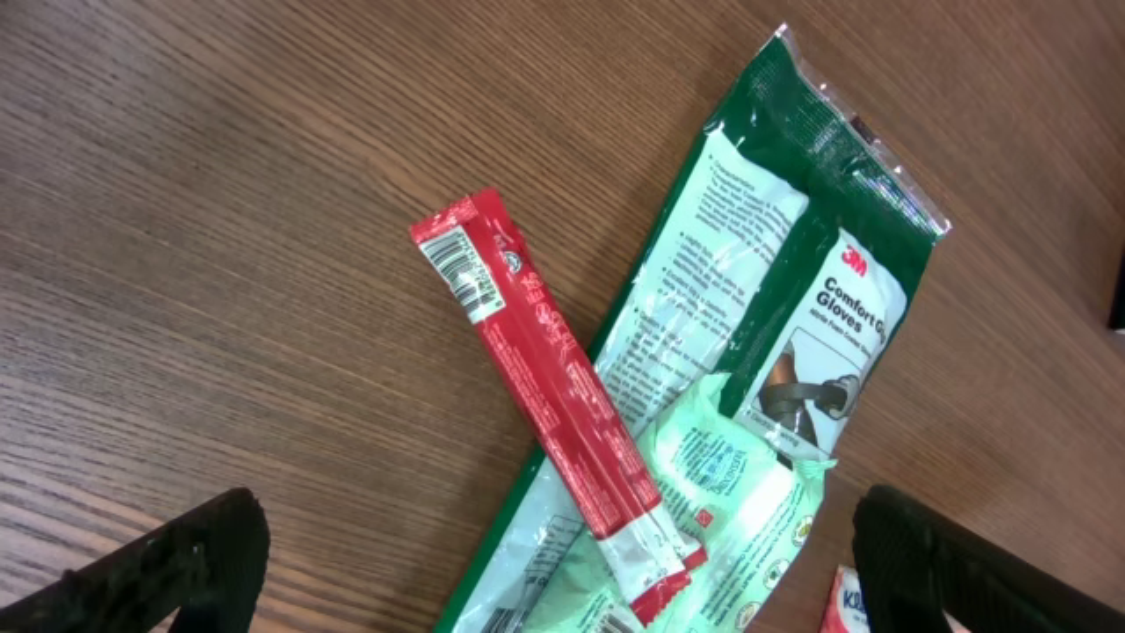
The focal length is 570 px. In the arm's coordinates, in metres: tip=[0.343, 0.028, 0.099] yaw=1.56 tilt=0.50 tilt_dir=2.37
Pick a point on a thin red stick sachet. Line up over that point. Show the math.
Thin red stick sachet: pixel (545, 405)
Where the gripper would land: (447, 383)
Gap right in the image ≈ 0.029 m
Gap up in the image ≈ -0.005 m
Image right, in the arm's axes = (cos(yaw), sin(yaw)) = (cos(1.56), sin(1.56)) = (0.011, 1.000)
Image up, in the arm's axes = (-sin(yaw), cos(yaw)) = (-1.000, 0.011)
Move = gap right × image right + gap up × image up = 0.029 × (0.011, 1.000) + (-0.005) × (-1.000, 0.011) = (0.005, 0.029) m
New position = tip + move = (0.343, 0.028) + (0.005, 0.029) = (0.348, 0.057) m
Distance to move = √(0.005² + 0.029²) = 0.029 m
Lined up before moving (within 0.02 m)? 0.029 ≥ 0.02, so no
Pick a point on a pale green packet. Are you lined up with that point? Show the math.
Pale green packet: pixel (719, 510)
Where the gripper would land: (447, 383)
Gap right in the image ≈ 0.090 m
Gap up in the image ≈ -0.045 m
Image right, in the arm's axes = (cos(yaw), sin(yaw)) = (cos(1.56), sin(1.56)) = (0.011, 1.000)
Image up, in the arm's axes = (-sin(yaw), cos(yaw)) = (-1.000, 0.011)
Move = gap right × image right + gap up × image up = 0.090 × (0.011, 1.000) + (-0.045) × (-1.000, 0.011) = (0.046, 0.090) m
New position = tip + move = (0.343, 0.028) + (0.046, 0.090) = (0.389, 0.118) m
Distance to move = √(0.046² + 0.090²) = 0.101 m
Lined up (within 0.02 m)? 0.101 ≥ 0.02, so no
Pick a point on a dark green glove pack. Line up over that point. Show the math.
Dark green glove pack: pixel (791, 317)
Where the gripper would land: (447, 383)
Gap right in the image ≈ 0.138 m
Gap up in the image ≈ 0.021 m
Image right, in the arm's axes = (cos(yaw), sin(yaw)) = (cos(1.56), sin(1.56)) = (0.011, 1.000)
Image up, in the arm's axes = (-sin(yaw), cos(yaw)) = (-1.000, 0.011)
Move = gap right × image right + gap up × image up = 0.138 × (0.011, 1.000) + 0.021 × (-1.000, 0.011) = (-0.019, 0.138) m
New position = tip + move = (0.343, 0.028) + (-0.019, 0.138) = (0.324, 0.166) m
Distance to move = √((-0.019)² + 0.138²) = 0.139 m
Lined up before moving (within 0.02 m)? 0.139 ≥ 0.02, so no
